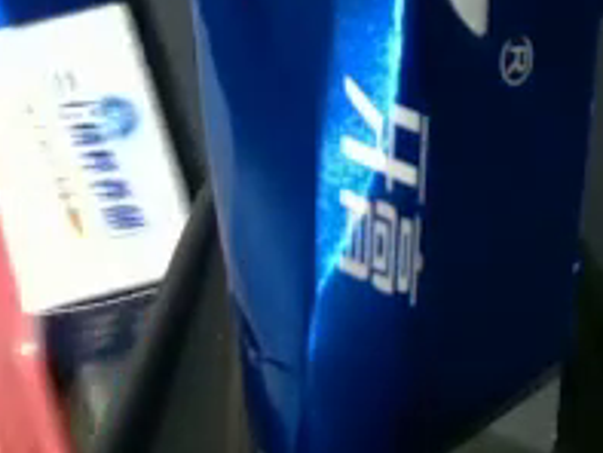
(1) What's the depth of the spot at pixel column 59, row 258 in this frame, in millimeters?
Solution: Roughly 217 millimetres from the viewpoint.
(2) What's the as-the-crow-flies distance from the spot at pixel column 528, row 433 to the spot at pixel column 371, row 224, in millimeters?
Solution: It's about 23 millimetres.
(3) How far is the spot at pixel column 26, row 74 from the spot at pixel column 188, row 280, in millimeters?
Solution: Roughly 143 millimetres in a straight line.
(4) Which is the more distant of the spot at pixel column 26, row 74 and the spot at pixel column 528, row 433?
Solution: The spot at pixel column 26, row 74, I'd say.
(5) the depth at the spot at pixel column 188, row 280, in millimeters?
Solution: Its depth is about 101 millimetres.
(6) Estimate the distance from the camera to the spot at pixel column 188, row 430. In millimeters, please.
Solution: It's about 87 millimetres away.
(7) Please tell me whether the spot at pixel column 120, row 163 or the spot at pixel column 371, row 224 is farther from the camera.
Solution: The spot at pixel column 120, row 163.
